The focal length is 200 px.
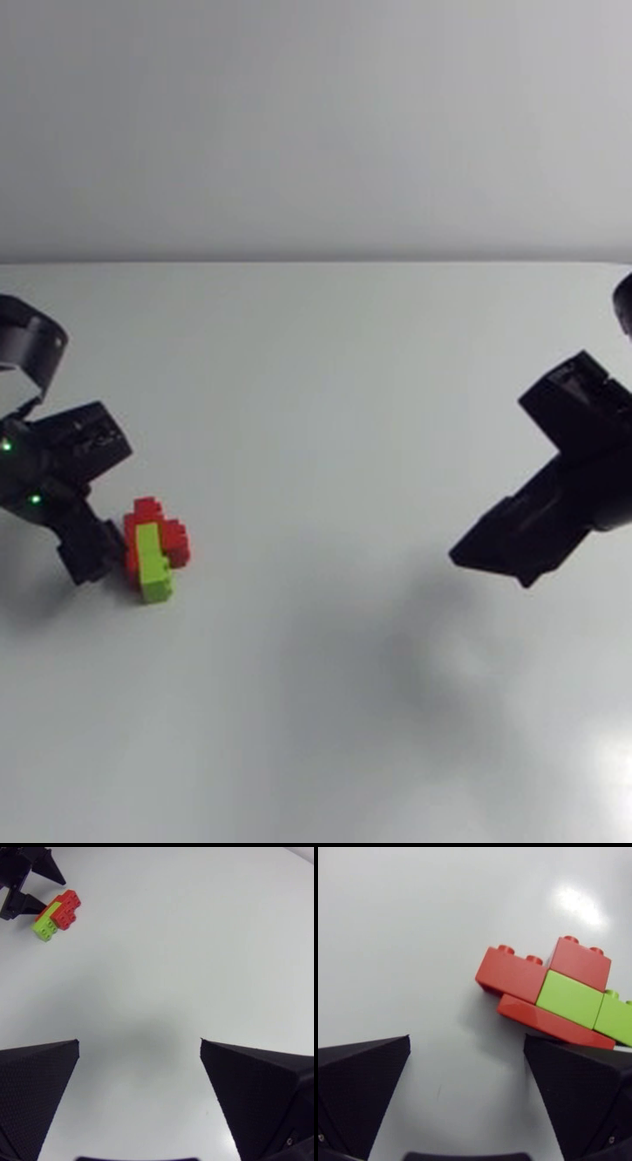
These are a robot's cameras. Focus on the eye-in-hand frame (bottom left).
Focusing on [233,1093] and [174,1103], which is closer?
[233,1093]

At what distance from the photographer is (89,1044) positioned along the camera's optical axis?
21.1 cm

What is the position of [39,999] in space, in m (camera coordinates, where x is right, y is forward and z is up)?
(-0.160, 0.239, 0.005)

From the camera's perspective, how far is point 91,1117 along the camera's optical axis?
18.2 centimetres

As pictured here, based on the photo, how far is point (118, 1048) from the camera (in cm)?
20.6

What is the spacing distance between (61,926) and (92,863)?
208mm

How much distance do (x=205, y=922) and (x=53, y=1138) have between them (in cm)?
34.0

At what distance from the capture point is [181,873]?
0.955 ft

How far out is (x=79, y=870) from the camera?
0.341 meters

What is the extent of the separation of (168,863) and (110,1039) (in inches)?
12.96

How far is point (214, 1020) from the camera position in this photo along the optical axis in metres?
0.204

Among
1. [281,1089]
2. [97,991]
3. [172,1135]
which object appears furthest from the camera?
[97,991]

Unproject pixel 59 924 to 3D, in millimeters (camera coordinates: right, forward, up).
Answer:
(-149, 263, 123)

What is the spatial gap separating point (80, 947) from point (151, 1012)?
0.141m

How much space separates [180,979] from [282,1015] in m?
0.128

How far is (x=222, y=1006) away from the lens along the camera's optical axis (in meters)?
0.208

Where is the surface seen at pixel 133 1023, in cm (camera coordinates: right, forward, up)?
(-2.5, 21.3, -2.1)

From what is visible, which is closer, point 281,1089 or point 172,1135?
point 281,1089

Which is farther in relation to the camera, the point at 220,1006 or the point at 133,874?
the point at 133,874

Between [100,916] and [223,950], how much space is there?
18.8 cm

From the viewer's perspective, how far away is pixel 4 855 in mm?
167

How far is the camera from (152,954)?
0.240 metres

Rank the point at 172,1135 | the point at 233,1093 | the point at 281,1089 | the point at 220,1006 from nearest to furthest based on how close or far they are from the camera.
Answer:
the point at 281,1089 → the point at 233,1093 → the point at 172,1135 → the point at 220,1006
